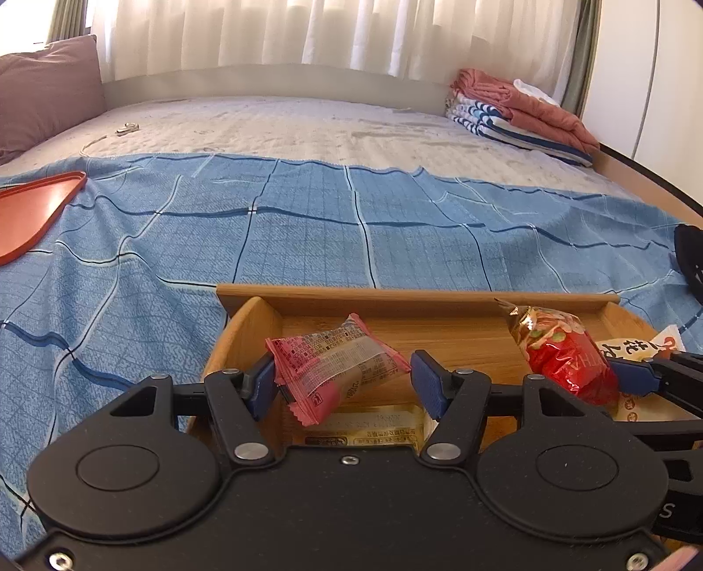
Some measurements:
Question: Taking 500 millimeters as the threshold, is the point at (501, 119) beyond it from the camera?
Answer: Yes.

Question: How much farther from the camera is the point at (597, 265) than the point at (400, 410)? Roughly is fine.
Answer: Approx. 196 millimeters.

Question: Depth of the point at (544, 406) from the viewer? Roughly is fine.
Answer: Approx. 80 millimeters.

